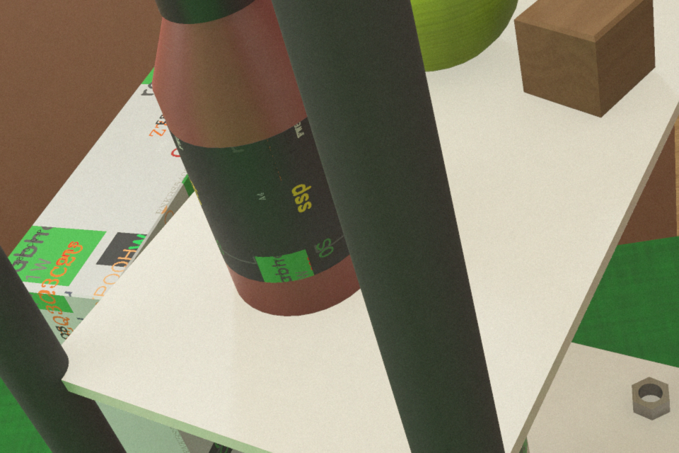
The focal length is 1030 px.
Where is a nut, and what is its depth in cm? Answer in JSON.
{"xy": [653, 390], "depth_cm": 56.7}
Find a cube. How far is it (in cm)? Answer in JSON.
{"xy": [585, 50], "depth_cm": 33.8}
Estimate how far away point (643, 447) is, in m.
0.55
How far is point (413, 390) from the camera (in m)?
0.20
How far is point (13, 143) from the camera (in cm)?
106.8
